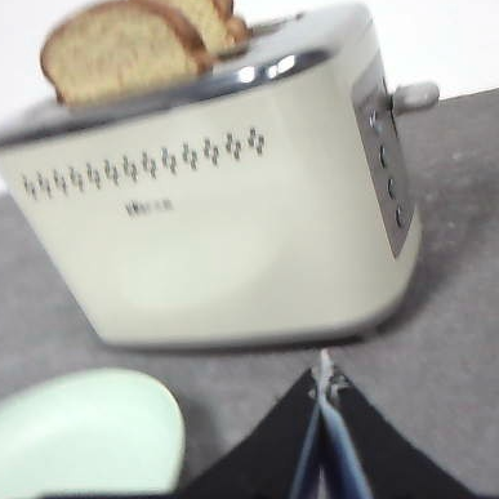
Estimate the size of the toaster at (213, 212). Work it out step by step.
Actual size ≈ 24.4 cm
Edge pixels: (58, 269), (400, 146)
Size in the image = √((400 - 58)² + (269 - 146)²) = 363 px
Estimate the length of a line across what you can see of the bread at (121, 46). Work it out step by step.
Actual size ≈ 9.7 cm
Edge pixels: (43, 68), (192, 27)
Size in the image = √((192 - 43)² + (68 - 27)²) = 155 px
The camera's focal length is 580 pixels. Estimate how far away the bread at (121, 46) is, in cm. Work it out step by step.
Distance from the camera = focal length × actual size / size in the image = 580 × 9.7 / 155 = 36.3 cm
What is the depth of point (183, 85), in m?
0.303
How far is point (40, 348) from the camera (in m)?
0.498
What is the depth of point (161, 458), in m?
0.328
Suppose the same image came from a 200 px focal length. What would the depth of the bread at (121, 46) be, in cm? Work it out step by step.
Distance from the camera = focal length × actual size / size in the image = 200 × 9.7 / 155 = 12.5 cm
